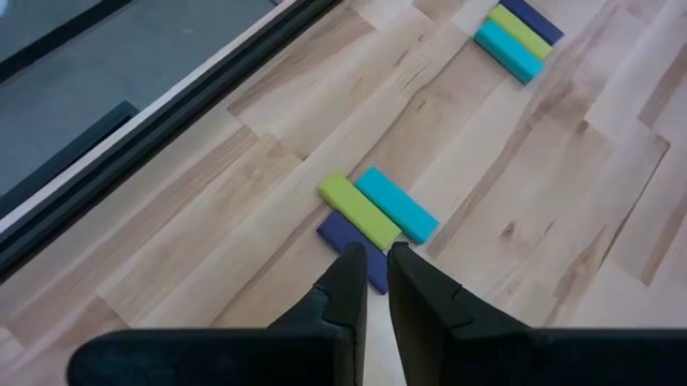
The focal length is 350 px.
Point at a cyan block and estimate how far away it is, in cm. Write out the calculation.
Pixel: (399, 207)
Edge pixels: (365, 174), (429, 235)
Size in the image = √((429 − 365)² + (235 − 174)²) = 88 px
True size ≈ 7.5 cm
Depth = focal length × true size ÷ size in the image = 350 × 7.5 ÷ 88 = 29.8 cm
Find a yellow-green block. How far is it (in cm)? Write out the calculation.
Pixel: (339, 193)
Edge pixels: (349, 220), (368, 199)
Size in the image = √((368 − 349)² + (220 − 199)²) = 28 px
True size ≈ 2.4 cm
Depth = focal length × true size ÷ size in the image = 350 × 2.4 ÷ 28 = 30.0 cm
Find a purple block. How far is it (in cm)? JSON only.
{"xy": [337, 231], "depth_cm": 28.4}
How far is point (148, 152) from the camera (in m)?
0.294
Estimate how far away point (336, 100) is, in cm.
33.5
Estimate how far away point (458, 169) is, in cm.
32.7
